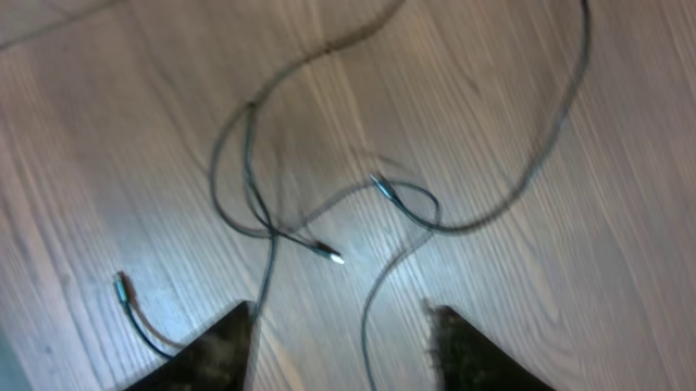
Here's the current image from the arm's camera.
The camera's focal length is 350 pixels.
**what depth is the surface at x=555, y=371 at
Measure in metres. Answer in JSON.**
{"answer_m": 0.383}

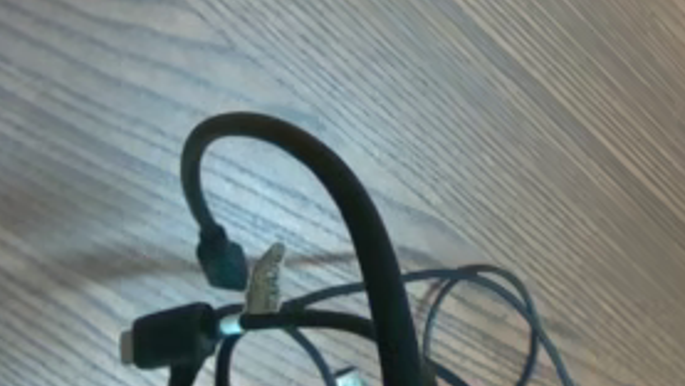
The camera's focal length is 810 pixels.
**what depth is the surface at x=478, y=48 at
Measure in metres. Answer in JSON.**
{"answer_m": 0.415}

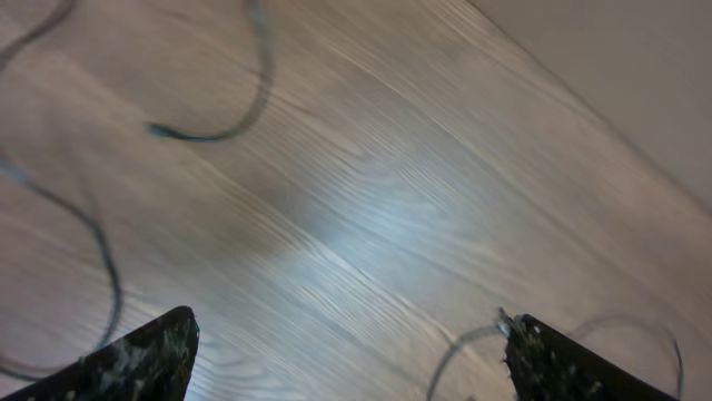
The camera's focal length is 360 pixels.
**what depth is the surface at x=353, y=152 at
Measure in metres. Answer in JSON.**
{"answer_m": 0.451}

